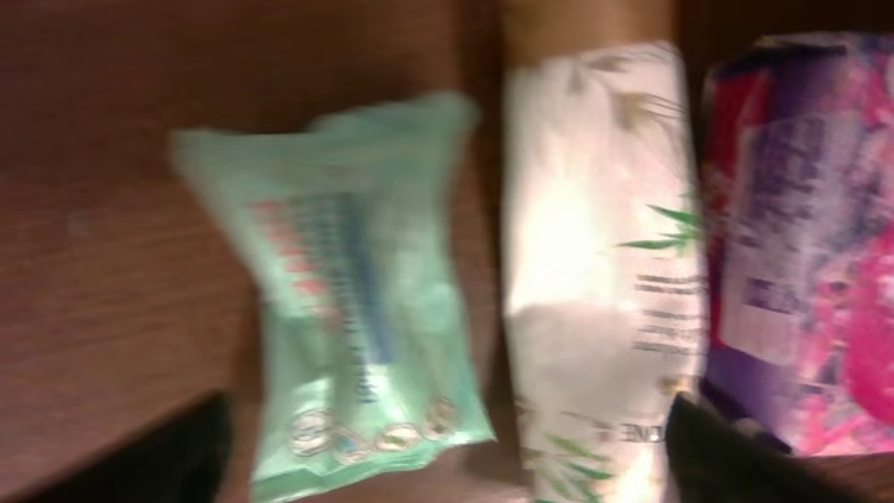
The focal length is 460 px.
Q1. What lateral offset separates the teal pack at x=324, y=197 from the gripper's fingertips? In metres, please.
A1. Should be 0.036 metres left.

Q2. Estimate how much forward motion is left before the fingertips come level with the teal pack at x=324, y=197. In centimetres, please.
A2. It's 5.8 centimetres.

